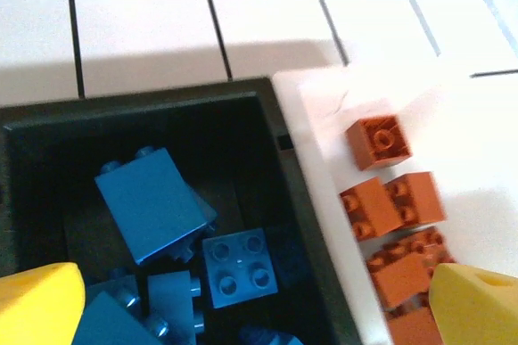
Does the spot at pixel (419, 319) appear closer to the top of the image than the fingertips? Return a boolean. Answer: false
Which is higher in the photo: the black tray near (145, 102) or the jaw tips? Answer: the black tray near (145, 102)
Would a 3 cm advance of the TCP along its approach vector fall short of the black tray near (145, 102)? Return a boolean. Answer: true
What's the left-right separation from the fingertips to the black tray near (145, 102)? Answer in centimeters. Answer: left: 4.6
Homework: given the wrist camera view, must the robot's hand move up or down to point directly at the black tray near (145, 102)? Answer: up
